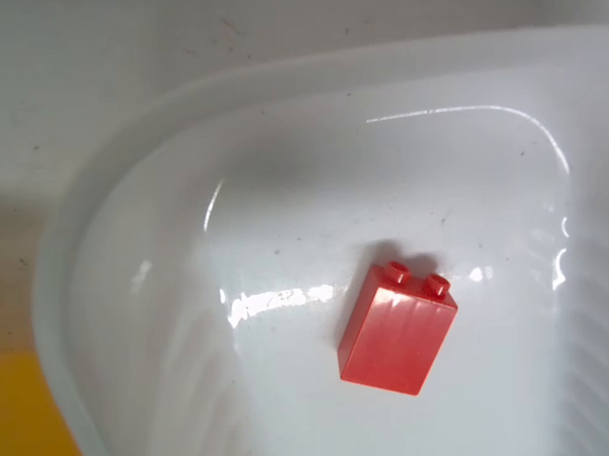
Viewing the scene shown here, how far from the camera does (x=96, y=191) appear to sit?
0.077 meters

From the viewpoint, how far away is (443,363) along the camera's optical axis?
166 millimetres

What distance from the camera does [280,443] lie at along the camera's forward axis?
175mm

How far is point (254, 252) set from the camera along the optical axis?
14.7 centimetres

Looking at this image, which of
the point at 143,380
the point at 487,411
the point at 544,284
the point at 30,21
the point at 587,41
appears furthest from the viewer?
the point at 487,411

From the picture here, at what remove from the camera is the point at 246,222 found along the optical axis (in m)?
0.142

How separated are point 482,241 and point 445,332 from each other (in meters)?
0.035

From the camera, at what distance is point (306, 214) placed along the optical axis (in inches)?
5.70

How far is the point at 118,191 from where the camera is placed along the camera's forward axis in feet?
0.259

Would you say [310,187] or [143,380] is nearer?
[143,380]

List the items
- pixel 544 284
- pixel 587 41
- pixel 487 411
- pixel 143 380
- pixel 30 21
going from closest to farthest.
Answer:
pixel 587 41 → pixel 143 380 → pixel 30 21 → pixel 544 284 → pixel 487 411

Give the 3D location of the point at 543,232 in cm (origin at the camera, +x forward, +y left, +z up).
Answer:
(14.6, -9.1, -0.1)

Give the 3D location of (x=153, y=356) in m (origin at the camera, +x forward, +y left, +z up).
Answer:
(0.108, 0.035, -0.029)

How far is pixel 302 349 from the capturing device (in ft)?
0.532

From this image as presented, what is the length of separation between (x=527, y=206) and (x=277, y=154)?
0.299 feet

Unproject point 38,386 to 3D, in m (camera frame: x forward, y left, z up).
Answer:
(0.138, 0.076, -0.044)

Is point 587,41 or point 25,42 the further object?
point 25,42

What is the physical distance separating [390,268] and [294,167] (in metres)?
0.047

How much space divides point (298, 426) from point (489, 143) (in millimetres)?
129

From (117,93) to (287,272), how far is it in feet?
0.231

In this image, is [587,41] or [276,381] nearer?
[587,41]

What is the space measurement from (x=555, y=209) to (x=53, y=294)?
0.150m

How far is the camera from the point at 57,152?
0.141 metres
